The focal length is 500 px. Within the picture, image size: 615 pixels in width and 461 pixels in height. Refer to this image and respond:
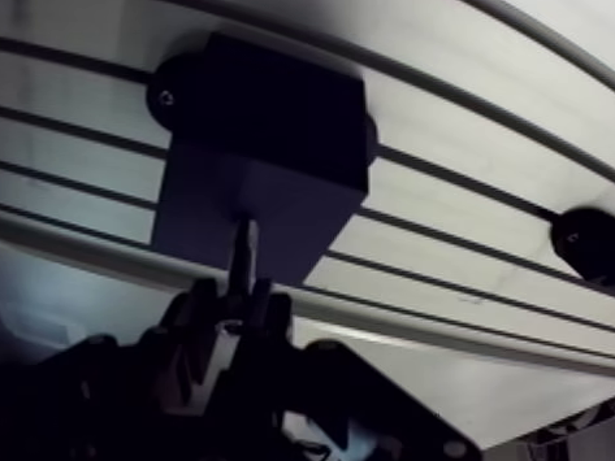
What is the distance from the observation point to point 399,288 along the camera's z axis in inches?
14.63

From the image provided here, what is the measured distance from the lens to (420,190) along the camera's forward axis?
283mm

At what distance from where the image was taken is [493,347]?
0.446 m

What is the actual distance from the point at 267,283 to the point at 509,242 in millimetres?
208

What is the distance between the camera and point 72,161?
27.8 cm

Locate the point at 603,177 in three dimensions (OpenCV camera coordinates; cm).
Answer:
(17.7, -3.3, 25.9)

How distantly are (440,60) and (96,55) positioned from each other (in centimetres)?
16.2

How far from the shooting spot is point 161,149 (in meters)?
0.274

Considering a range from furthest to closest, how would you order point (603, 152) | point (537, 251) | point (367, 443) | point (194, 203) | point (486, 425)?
point (486, 425) > point (537, 251) > point (603, 152) > point (194, 203) > point (367, 443)

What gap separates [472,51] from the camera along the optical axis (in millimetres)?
206

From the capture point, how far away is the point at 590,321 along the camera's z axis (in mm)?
408

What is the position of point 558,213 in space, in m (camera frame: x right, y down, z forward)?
(0.163, -0.012, 0.295)

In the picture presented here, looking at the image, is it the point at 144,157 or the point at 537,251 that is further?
the point at 537,251

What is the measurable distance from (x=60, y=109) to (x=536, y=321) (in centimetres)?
40.1

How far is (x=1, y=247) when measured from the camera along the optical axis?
0.338 m

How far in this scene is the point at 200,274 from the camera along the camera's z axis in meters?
0.372

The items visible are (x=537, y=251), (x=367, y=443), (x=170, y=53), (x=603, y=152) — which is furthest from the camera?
(x=537, y=251)

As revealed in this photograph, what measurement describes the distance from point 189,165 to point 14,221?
23.8 cm

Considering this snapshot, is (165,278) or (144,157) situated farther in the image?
(165,278)

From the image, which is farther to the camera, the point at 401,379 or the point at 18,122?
the point at 401,379

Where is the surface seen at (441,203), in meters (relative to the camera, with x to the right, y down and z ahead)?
(0.080, -0.017, 0.290)

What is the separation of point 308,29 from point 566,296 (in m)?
0.301

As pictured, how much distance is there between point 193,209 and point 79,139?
0.116 metres
